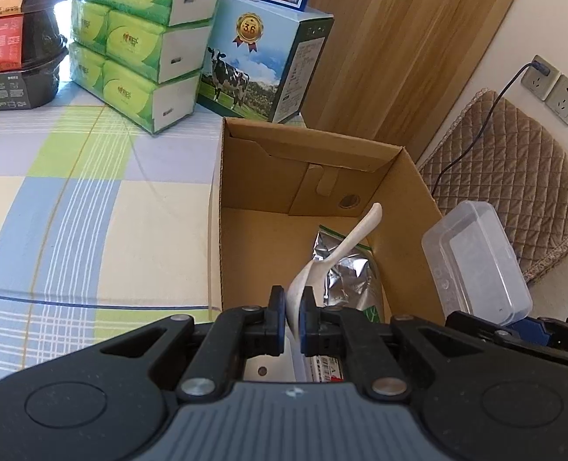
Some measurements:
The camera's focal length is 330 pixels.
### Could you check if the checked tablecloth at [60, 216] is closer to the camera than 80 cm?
Yes

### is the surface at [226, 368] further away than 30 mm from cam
Yes

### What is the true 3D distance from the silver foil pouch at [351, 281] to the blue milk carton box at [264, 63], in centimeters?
32.0 cm

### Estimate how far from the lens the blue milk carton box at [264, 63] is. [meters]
0.420 m

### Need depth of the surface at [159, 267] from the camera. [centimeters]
32.6 cm

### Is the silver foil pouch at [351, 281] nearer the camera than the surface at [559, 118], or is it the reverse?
The silver foil pouch at [351, 281]

